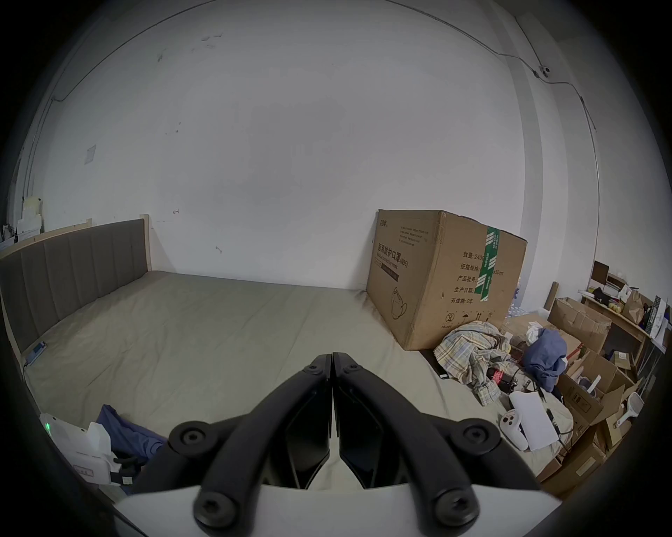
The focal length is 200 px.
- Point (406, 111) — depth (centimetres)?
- Roughly 94.7 centimetres.
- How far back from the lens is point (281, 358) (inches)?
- Maybe 21.4 inches.
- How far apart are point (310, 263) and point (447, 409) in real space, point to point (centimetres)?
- ~98.1 centimetres
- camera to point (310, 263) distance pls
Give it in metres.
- Somewhere near 1.160 metres.
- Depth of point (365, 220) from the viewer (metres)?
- About 1.127 metres.
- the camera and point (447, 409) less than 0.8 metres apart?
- yes
